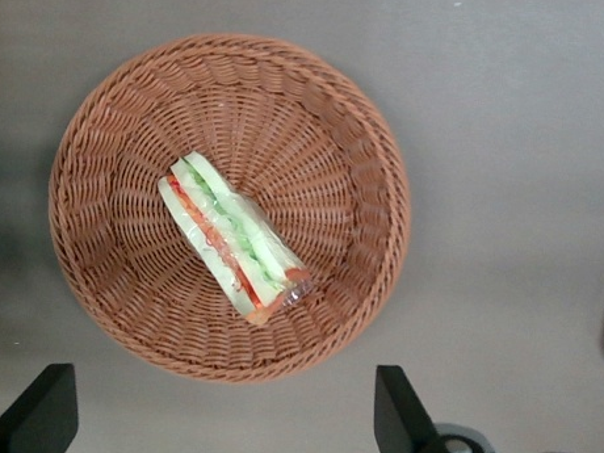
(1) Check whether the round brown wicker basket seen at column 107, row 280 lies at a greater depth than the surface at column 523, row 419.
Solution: No
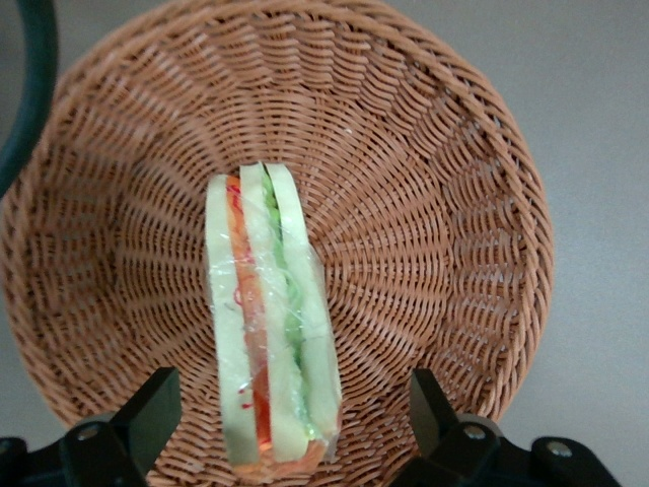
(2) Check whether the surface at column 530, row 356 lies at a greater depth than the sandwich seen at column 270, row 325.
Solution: Yes
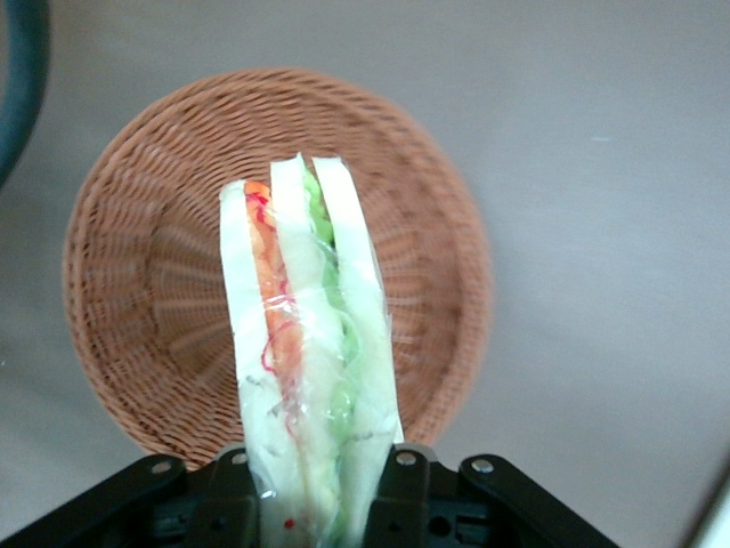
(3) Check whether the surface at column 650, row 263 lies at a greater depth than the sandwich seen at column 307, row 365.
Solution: Yes
